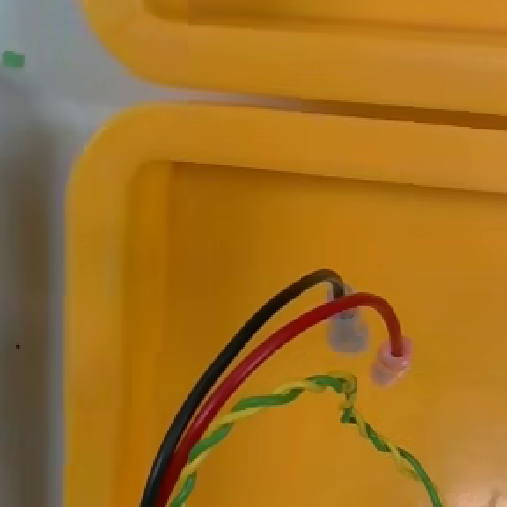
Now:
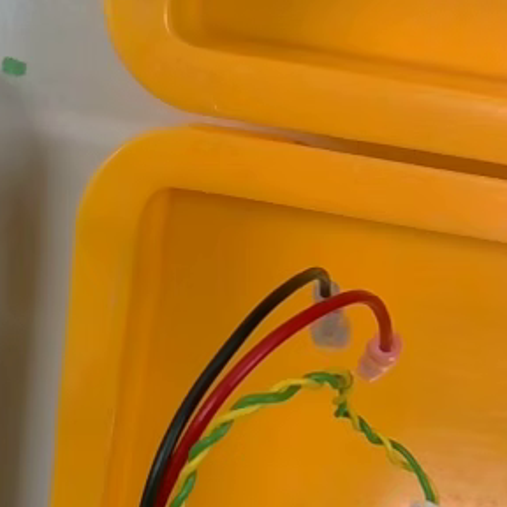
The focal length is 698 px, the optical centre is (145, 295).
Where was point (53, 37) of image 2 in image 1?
[48, 28]
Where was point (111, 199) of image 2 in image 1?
[100, 176]
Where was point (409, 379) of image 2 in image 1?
[422, 342]
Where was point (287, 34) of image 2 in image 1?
[273, 5]
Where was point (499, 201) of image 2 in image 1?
[480, 151]
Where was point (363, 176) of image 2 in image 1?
[342, 136]
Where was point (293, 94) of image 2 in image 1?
[266, 60]
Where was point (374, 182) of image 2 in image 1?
[353, 140]
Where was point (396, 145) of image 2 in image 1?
[373, 102]
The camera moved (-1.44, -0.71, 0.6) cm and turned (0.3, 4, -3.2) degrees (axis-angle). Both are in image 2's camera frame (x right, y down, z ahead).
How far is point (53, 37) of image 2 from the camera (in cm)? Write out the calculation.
Match in image 1: (48, 28)
Lens distortion: small
Without the rotation = (48, 28) rotated by (-0.3, -4, 3.2) degrees = (13, 23)
Parallax in x = 13 - 53 = -40 px
Pixels from centre = 13 - 145 = -132 px
Depth = (focal length × move right - pixels from centre × move ahead) / parallax = (698 × (-1.44) - (-132) × 0.6) / (-40) = (-1005.12 - (-79.2)) / (-40) = -925.92 / (-40) = 23.1 cm
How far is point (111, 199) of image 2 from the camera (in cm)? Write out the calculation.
Match in image 1: (100, 176)
Lens distortion: small
Without the rotation = (100, 176) rotated by (-0.3, -4, 3.2) degrees = (58, 175)
Parallax in x = 58 - 111 = -53 px
Pixels from centre = 58 - 145 = -87 px
Depth = (focal length × move right - pixels from centre × move ahead) / parallax = (698 × (-1.44) - (-87) × 0.6) / (-53) = (-1005.12 - (-52.2)) / (-53) = -952.92 / (-53) = 18.0 cm
